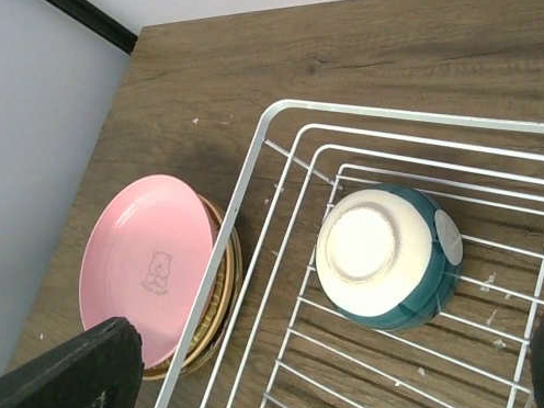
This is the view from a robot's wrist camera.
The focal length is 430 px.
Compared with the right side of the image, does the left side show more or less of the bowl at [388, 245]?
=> less
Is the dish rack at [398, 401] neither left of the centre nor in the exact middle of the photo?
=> yes
